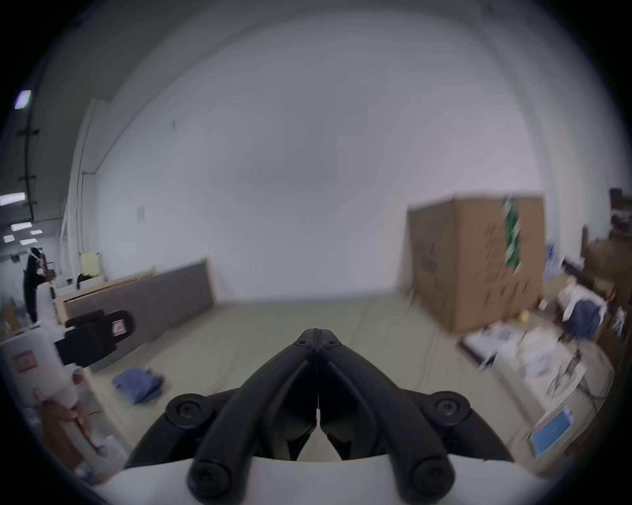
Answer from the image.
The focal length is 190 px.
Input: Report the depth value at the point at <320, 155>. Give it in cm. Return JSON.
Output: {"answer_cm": 112.4}
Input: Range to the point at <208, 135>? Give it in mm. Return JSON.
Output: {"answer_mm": 1257}
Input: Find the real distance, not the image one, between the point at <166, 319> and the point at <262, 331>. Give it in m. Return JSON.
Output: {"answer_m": 0.660}
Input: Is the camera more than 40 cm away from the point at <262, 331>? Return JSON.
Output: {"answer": true}
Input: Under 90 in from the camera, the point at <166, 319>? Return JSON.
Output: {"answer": true}
